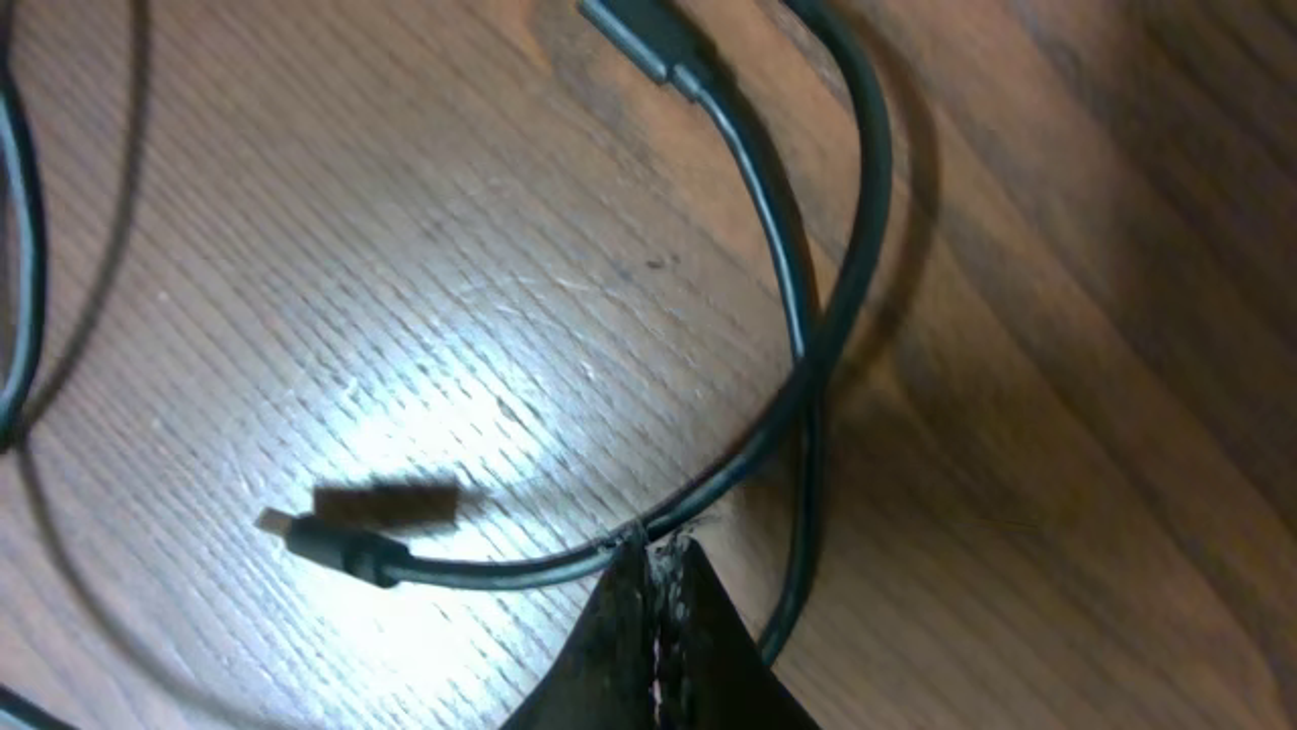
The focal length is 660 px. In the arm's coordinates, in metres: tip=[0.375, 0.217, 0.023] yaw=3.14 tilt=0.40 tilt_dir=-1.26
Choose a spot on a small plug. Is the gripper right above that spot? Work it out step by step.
Small plug: pixel (353, 550)
Spot straight below the gripper: (661, 543)
Offset right in the picture ≈ -0.059 m
Offset up in the picture ≈ -0.003 m
Picture right, in the arm's axes = (cos(yaw), sin(yaw)) = (cos(3.14), sin(3.14)) = (-1.000, 0.002)
Picture up, in the arm's axes = (-sin(yaw), cos(yaw)) = (-0.002, -1.000)
Move = offset right * picture right + offset up * picture up = -0.059 * (-1.000, 0.002) + (-0.003) * (-0.002, -1.000) = (0.059, 0.003) m
Target = tip + move = (0.375, 0.217) + (0.059, 0.003) = (0.434, 0.220) m
Length of the move = sqrt(0.059^2 + 0.003^2) = 0.059 m
Lined up (within 0.02 m)? 0.059 >= 0.02, so no
